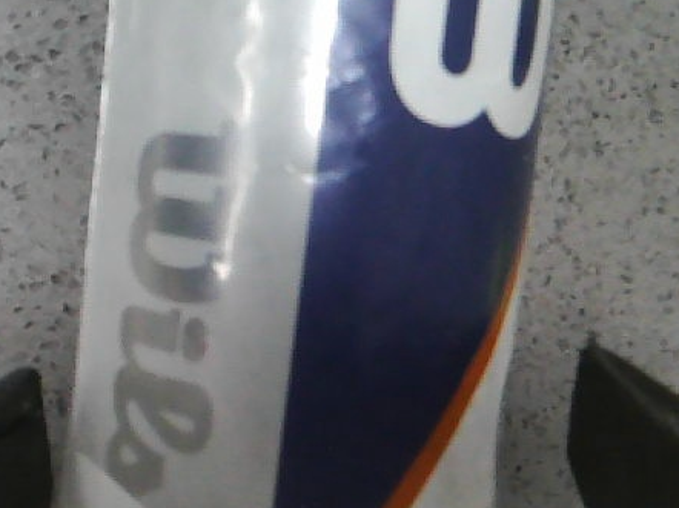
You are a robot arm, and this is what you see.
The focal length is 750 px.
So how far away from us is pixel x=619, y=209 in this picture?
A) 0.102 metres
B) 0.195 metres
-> B)
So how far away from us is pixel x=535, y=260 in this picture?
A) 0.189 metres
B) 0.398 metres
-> A)
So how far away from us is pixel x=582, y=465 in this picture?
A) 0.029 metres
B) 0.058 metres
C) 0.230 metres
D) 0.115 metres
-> D)
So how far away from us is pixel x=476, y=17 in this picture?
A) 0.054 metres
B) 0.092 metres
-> B)
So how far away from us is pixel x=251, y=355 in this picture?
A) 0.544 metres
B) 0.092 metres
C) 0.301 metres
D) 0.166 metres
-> B)
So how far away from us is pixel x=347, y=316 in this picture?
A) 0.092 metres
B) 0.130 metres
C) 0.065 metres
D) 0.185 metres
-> A)
